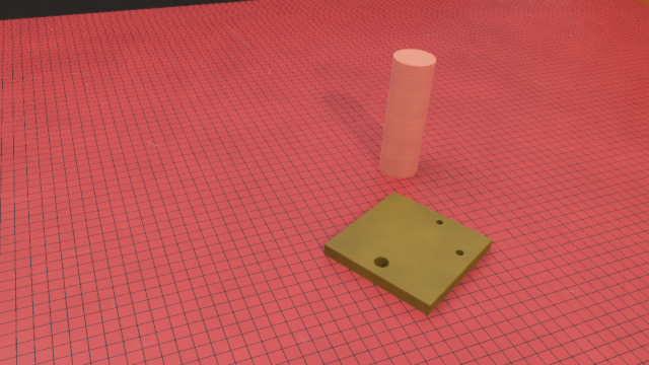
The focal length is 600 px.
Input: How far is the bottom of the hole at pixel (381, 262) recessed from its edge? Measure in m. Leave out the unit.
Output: 0.007
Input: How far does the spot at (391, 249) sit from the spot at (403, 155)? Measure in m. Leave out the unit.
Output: 0.090
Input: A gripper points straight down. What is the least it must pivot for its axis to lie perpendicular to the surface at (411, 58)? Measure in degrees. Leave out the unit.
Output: 0
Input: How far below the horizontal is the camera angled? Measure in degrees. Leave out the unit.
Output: 35
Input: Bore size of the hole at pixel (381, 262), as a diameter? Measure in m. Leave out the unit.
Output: 0.009
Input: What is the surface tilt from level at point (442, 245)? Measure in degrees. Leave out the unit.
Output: 0
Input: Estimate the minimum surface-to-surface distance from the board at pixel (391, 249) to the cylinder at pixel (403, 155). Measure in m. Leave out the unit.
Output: 0.029
